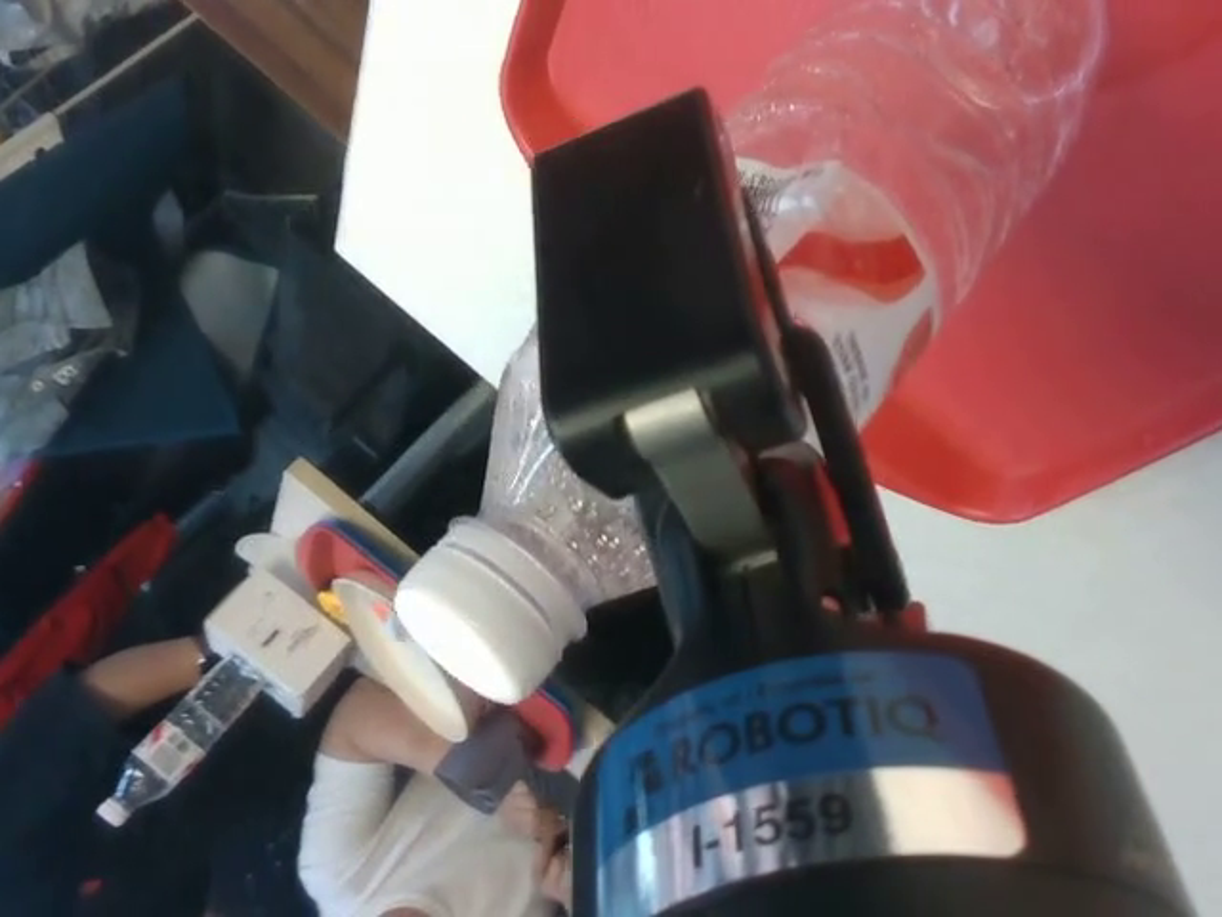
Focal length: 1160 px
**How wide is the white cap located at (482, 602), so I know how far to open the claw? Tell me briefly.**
Looks like 0.032 metres.

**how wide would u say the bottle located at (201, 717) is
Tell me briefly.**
I'd estimate 0.063 metres.

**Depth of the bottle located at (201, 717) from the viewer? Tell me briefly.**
Maybe 1.308 metres.

